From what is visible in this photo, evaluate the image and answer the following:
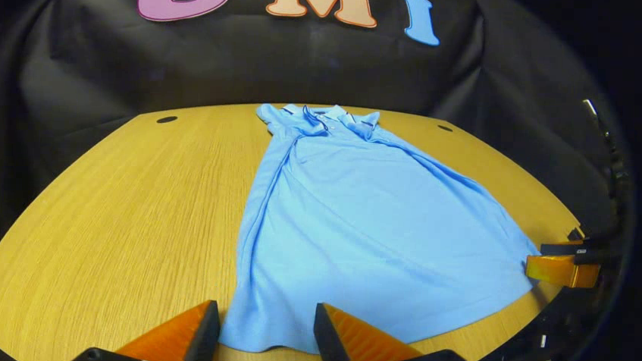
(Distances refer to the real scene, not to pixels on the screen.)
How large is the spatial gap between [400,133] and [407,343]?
50.5 centimetres

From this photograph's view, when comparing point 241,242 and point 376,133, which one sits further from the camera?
point 376,133

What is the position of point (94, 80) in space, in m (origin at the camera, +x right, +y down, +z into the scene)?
(-0.597, -0.367, 0.402)

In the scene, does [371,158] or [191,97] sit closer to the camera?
[371,158]

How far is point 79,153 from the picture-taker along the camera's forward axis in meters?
0.453

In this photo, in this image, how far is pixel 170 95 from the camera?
555 millimetres

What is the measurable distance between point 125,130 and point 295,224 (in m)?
0.516

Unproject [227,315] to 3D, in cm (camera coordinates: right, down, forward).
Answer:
(-5.8, 9.9, 12.6)

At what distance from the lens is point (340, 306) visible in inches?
5.78

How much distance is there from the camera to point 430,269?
187 mm

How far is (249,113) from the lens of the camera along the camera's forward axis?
0.561 metres

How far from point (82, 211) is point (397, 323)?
34.7 centimetres

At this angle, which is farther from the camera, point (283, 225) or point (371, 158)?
point (371, 158)

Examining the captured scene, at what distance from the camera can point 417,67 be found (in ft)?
2.393

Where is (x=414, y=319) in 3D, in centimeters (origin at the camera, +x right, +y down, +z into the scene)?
(7.7, 11.0, 14.3)

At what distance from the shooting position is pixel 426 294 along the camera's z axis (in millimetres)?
164

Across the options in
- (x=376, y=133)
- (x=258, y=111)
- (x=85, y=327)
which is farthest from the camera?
(x=258, y=111)

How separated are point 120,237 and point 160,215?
0.051m

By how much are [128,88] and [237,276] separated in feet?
2.268

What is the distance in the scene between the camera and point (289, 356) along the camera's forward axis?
109 millimetres

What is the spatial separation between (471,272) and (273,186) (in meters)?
0.236

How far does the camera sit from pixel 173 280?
0.140 m

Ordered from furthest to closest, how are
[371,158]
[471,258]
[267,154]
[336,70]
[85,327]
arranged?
[336,70]
[371,158]
[267,154]
[471,258]
[85,327]
